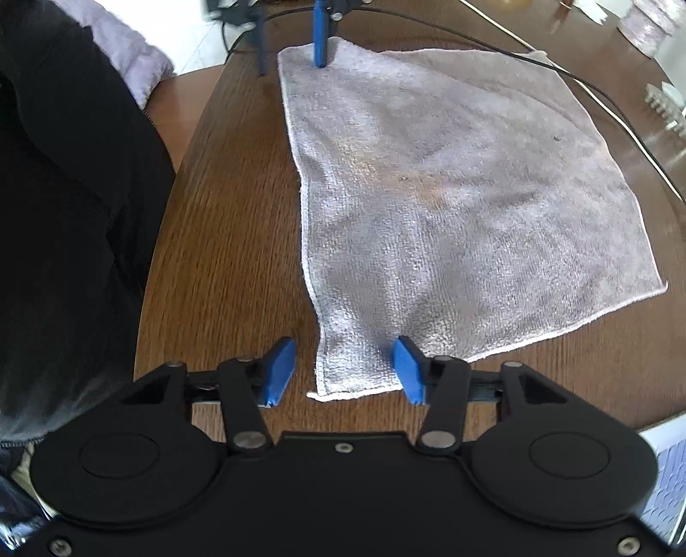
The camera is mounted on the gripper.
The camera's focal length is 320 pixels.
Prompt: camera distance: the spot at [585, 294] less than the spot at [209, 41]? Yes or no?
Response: Yes

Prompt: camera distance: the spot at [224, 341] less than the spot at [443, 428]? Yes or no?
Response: No

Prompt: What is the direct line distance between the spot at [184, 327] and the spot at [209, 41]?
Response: 1.895 m

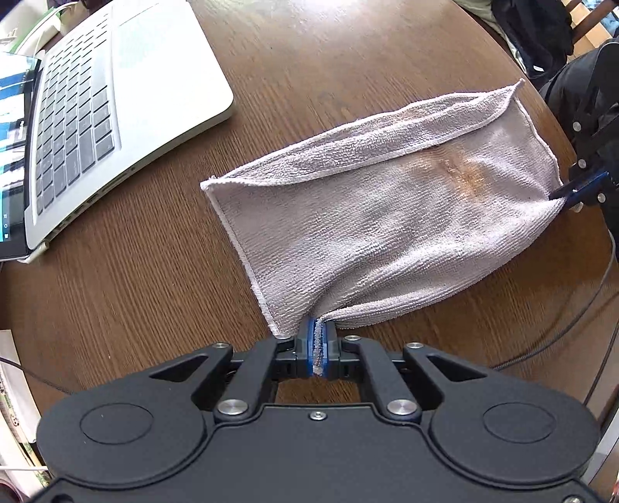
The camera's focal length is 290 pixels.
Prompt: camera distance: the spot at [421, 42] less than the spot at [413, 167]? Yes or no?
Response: No

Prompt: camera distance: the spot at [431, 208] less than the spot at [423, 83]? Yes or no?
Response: Yes

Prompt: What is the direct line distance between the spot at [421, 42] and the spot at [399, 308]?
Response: 0.222 m

